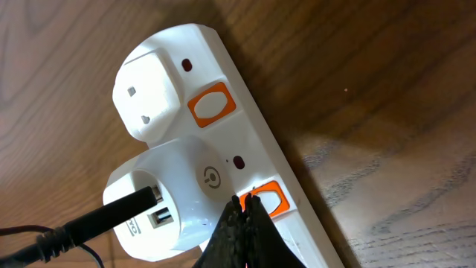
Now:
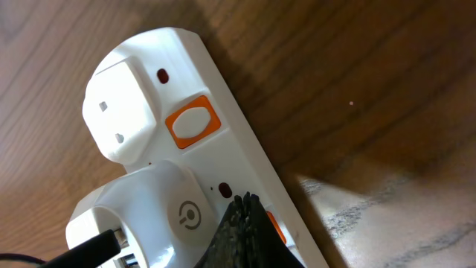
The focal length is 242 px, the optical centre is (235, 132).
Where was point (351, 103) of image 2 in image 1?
[346, 89]
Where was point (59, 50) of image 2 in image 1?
[83, 43]
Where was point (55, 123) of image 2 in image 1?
[76, 111]
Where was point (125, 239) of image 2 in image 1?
[160, 195]
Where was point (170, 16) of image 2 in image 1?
[191, 14]
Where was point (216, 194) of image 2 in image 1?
[230, 166]
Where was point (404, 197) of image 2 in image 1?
[388, 169]
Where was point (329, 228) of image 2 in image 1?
[326, 198]
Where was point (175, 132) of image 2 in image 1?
[196, 113]
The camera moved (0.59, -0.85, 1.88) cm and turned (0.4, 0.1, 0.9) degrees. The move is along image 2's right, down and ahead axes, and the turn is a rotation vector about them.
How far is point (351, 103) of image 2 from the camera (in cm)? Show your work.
Match in image 1: (346, 89)
Lens distortion: small
With the camera's turn undone = (346, 89) rotated by (-0.4, -0.1, -0.9) degrees = (345, 89)
Disparity in y = 89 - 103 = -14 px
Pixels from centre = 89 - 132 = -43 px
Depth = (focal length * move down - pixels from centre * move ahead) / disparity = (242 * (-0.85) - (-43) * 1.88) / (-14) = (-205.7 - (-80.84)) / (-14) = -124.86 / (-14) = 8.9 cm
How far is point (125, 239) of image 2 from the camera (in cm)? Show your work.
Match in image 1: (160, 195)
Lens distortion: small
With the camera's turn undone = (160, 195) rotated by (-0.4, -0.1, -0.9) degrees = (160, 198)
Disparity in y = 198 - 239 = -41 px
Pixels from centre = 198 - 132 = 66 px
Depth = (focal length * move down - pixels from centre * move ahead) / disparity = (242 * (-0.85) - 66 * 1.88) / (-41) = (-205.7 - 124.08) / (-41) = -329.78 / (-41) = 8.0 cm
